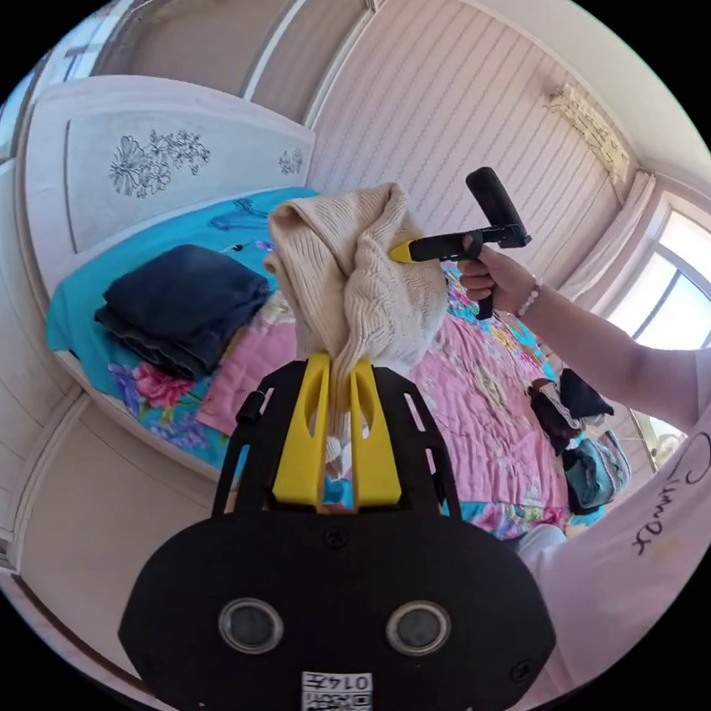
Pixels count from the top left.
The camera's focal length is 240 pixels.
distance camera to the surface at (x=309, y=490)	61 millimeters
distance camera to the surface at (x=549, y=261)	1970 millimeters
distance camera to the surface at (x=452, y=442)	576 millimeters
distance camera to the surface at (x=356, y=179)	1813 millimeters
distance camera to the surface at (x=478, y=350)	1038 millimeters
distance camera to the surface at (x=472, y=535)	46 millimeters
sensor-to-surface at (x=143, y=277) distance	378 millimeters
